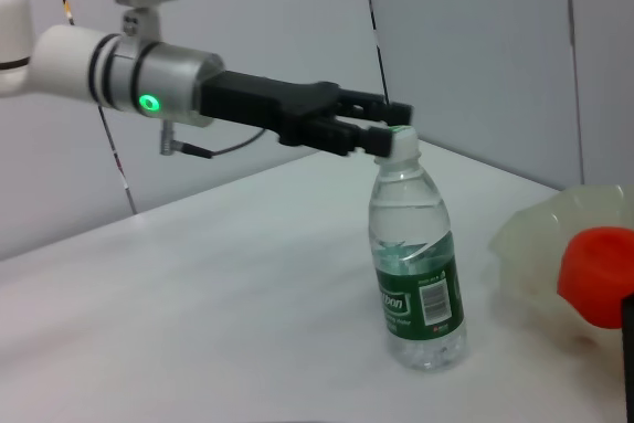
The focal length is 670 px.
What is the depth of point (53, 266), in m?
0.79
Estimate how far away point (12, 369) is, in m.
0.60
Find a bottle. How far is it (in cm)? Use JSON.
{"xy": [409, 218], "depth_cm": 45.9}
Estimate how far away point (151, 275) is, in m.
0.72
